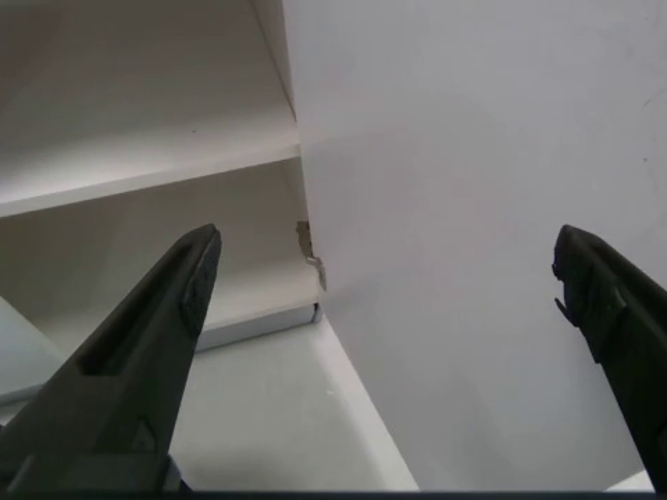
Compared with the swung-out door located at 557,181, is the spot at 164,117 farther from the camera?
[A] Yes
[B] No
A
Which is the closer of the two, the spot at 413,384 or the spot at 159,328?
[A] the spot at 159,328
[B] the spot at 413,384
A
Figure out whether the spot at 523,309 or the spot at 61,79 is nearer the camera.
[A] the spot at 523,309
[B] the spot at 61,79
A
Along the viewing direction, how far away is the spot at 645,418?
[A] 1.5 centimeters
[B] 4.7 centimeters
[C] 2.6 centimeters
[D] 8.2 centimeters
D
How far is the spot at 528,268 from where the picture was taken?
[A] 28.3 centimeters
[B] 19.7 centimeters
B
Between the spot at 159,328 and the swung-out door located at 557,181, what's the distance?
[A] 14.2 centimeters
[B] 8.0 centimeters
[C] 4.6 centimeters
A
